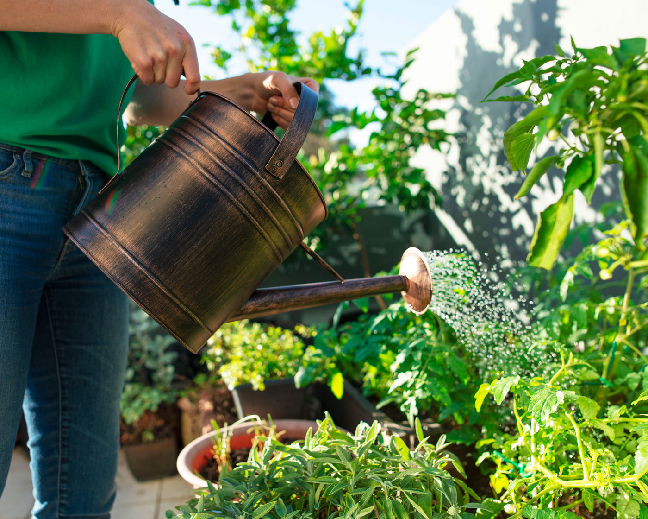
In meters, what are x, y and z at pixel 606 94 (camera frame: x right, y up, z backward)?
(0.28, 0.16, -0.45)

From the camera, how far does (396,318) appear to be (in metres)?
1.32

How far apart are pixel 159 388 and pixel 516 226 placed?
1.86 m

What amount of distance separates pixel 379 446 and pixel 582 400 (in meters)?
0.41

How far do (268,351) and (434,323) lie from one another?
2.89 feet

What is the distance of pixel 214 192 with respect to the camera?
694 millimetres

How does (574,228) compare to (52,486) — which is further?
(574,228)

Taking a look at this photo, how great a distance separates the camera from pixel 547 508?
2.52 feet

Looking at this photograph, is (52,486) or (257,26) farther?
(257,26)

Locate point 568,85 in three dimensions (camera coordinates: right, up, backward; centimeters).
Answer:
(22, 16, -42)

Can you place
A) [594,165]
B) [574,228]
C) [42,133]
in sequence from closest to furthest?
[594,165] → [42,133] → [574,228]

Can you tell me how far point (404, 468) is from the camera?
0.84 m

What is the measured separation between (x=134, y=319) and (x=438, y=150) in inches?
69.8

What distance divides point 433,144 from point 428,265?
1.57 meters

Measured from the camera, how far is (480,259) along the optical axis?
2328mm

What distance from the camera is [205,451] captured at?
4.50ft

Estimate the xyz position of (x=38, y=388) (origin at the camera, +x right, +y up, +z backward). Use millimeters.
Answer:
(-605, -272, -974)

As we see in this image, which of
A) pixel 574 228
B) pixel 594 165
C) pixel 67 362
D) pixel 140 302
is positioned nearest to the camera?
pixel 594 165

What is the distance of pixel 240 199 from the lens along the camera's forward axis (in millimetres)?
698

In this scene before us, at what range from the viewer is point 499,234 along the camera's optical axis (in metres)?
2.17

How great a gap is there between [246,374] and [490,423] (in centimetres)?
104

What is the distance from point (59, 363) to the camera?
3.14 ft
